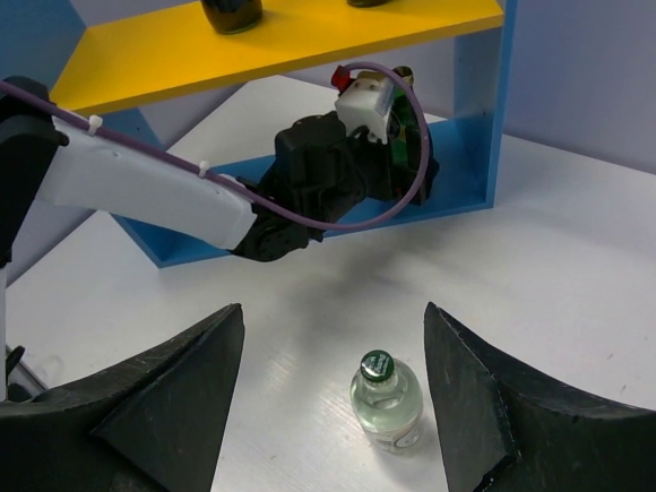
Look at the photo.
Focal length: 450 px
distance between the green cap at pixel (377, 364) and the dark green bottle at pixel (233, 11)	40.3 cm
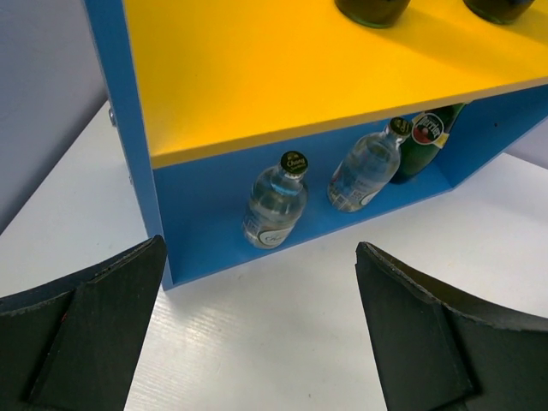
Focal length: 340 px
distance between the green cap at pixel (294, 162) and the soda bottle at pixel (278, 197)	4.5 cm
